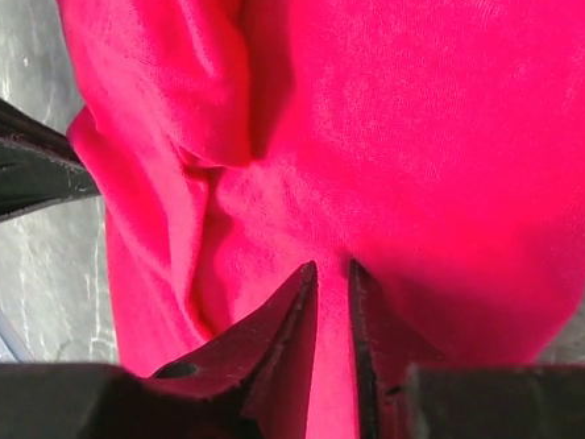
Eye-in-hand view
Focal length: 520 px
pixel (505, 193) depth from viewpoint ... 9.8 cm
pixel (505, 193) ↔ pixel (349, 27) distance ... 4.9 cm
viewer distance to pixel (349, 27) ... 11.2 cm
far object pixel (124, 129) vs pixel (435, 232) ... pixel (124, 129)
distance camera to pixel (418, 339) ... 9.0 cm
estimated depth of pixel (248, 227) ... 17.1 cm
